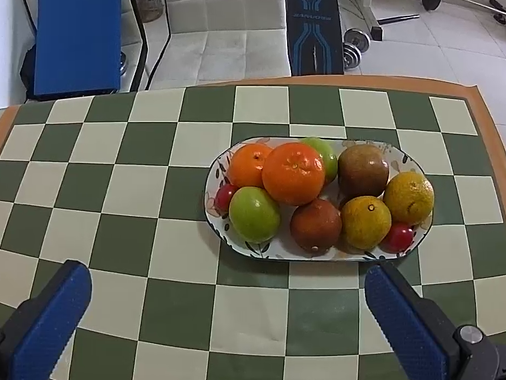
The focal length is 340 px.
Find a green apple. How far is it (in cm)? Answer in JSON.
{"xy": [254, 215], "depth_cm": 33.2}
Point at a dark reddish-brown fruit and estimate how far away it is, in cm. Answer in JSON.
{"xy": [315, 224], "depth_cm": 31.9}
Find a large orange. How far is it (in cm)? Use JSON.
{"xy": [293, 173], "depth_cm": 31.5}
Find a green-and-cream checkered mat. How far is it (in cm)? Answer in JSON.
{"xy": [168, 312], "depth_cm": 33.9}
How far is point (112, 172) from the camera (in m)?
0.446
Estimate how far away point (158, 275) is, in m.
0.364
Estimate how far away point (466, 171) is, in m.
0.393
